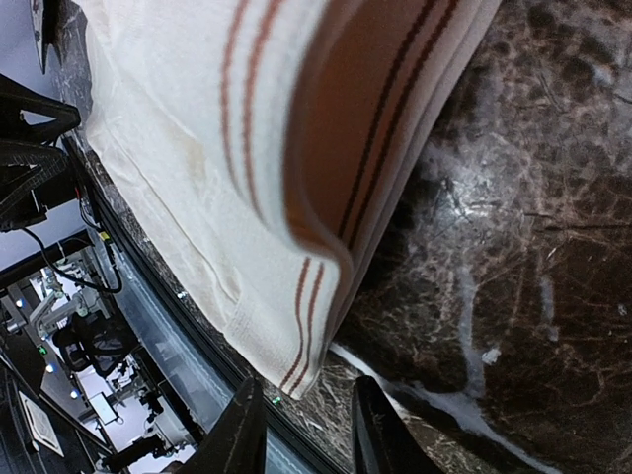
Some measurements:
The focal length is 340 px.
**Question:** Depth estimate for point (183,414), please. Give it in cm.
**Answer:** It's about 75 cm away.

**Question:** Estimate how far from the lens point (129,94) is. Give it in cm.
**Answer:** About 13 cm from the camera.

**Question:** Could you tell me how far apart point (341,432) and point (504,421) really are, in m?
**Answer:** That's roughly 0.09 m.

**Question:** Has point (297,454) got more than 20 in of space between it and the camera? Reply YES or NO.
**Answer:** NO.

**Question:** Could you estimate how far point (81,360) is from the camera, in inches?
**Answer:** I'd say 73 in.

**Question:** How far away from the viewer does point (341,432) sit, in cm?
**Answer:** The camera is 13 cm from point (341,432).

